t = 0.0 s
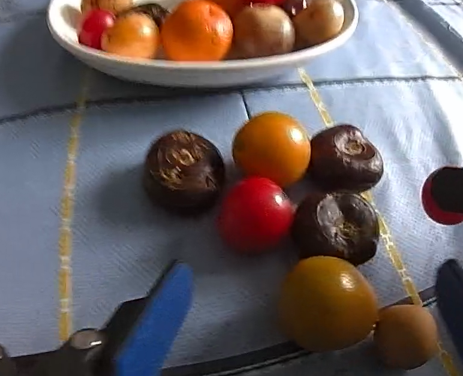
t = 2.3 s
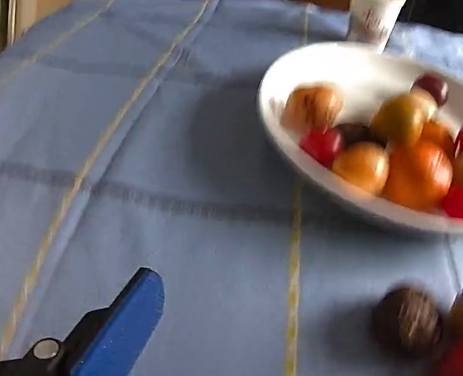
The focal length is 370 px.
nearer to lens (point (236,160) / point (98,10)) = point (236,160)
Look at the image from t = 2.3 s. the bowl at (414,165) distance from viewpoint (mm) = 215
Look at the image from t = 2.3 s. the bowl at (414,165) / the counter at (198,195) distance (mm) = 146
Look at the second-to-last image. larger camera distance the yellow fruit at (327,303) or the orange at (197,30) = orange
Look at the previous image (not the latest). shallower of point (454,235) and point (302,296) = point (302,296)
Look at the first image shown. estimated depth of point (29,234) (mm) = 168
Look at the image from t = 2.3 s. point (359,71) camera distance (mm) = 364
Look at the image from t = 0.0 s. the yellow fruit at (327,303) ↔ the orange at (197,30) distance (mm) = 173
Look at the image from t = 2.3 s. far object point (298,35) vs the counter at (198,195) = point (298,35)
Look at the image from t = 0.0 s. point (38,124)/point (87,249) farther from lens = point (38,124)
